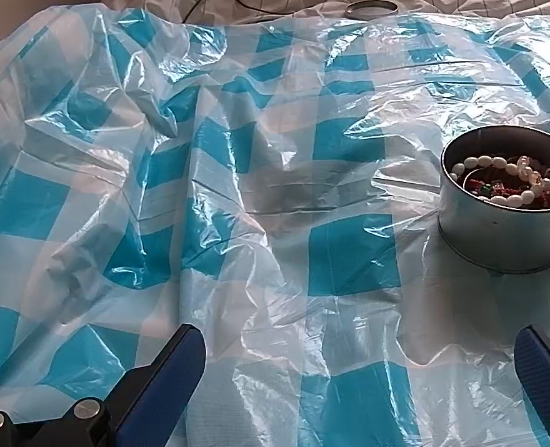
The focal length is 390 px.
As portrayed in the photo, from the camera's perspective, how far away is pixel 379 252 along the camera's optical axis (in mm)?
232

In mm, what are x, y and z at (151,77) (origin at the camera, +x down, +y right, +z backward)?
(-173, -157, -430)

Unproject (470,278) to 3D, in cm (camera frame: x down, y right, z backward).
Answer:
(3.3, 11.3, -20.3)

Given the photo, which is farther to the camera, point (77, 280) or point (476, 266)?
point (77, 280)

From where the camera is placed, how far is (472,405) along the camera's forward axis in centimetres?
14.5

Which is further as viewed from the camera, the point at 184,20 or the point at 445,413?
the point at 184,20

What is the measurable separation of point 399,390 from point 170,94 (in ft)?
1.360

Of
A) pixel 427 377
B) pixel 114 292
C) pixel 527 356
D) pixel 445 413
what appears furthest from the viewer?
pixel 114 292

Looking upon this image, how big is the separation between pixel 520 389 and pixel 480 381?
21 mm

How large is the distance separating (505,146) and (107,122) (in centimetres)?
33.8

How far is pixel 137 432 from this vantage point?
7.5 centimetres

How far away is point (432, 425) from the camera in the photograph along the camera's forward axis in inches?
5.46

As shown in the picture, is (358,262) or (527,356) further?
(358,262)

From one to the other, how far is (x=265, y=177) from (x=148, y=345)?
0.151 m

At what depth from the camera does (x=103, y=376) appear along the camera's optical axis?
19.3 centimetres

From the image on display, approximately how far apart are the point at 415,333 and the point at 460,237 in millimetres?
68

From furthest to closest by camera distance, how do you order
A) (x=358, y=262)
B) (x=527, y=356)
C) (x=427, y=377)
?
(x=358, y=262) > (x=427, y=377) > (x=527, y=356)

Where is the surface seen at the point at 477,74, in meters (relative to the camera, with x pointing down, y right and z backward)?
(-0.173, 0.225, -0.373)

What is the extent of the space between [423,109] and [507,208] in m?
0.183

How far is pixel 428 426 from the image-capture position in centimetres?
13.9

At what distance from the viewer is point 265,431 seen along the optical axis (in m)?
0.152

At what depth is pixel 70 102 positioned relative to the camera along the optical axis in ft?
0.989

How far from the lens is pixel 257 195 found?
0.951 ft
